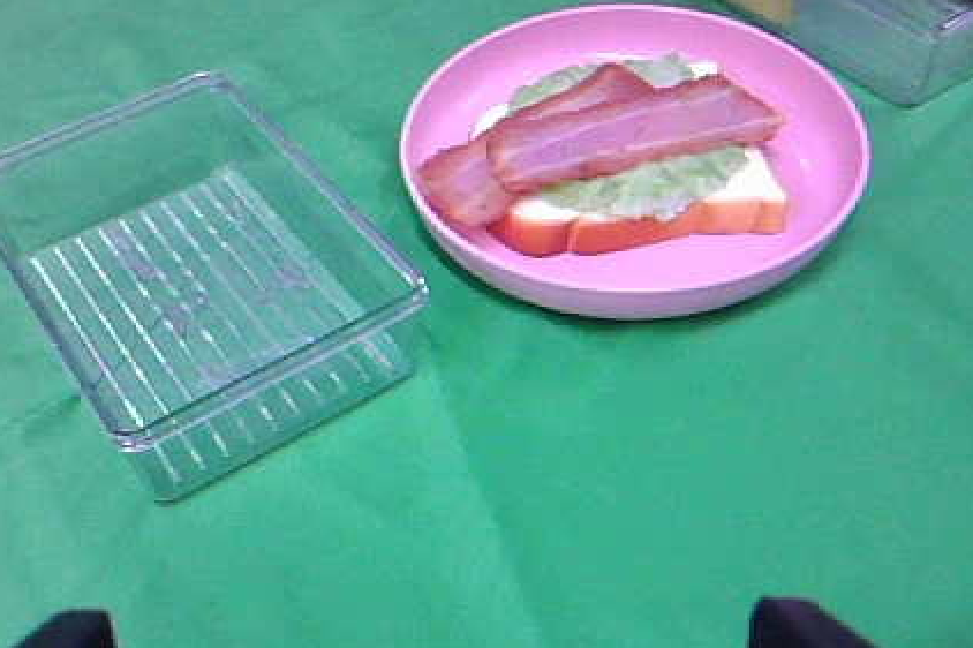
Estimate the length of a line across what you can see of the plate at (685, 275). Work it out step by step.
Real size ≈ 20.7 cm
Edges: (402, 162), (868, 162)
Apparent size = 868 - 402 = 466 px
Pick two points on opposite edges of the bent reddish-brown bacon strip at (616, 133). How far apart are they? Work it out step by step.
Real size ≈ 13.5 cm
Edges: (487, 162), (764, 102)
Apparent size = √((764 - 487)² + (162 - 102)²) = 283 px
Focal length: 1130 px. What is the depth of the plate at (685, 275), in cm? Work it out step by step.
Distance from the camera = focal length · real size / apparent size = 1130 · 20.7 / 466 = 50.2 cm
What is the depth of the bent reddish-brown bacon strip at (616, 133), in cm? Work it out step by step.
Distance from the camera = focal length · real size / apparent size = 1130 · 13.5 / 283 = 53.9 cm
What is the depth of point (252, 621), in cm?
40.7
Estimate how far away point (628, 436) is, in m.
0.450
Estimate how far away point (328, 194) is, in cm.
48.1
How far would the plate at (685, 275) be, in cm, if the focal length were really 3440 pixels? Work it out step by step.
Distance from the camera = focal length · real size / apparent size = 3440 · 20.7 / 466 = 152.8 cm
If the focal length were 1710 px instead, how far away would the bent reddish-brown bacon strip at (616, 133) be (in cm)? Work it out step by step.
Distance from the camera = focal length · real size / apparent size = 1710 · 13.5 / 283 = 81.6 cm
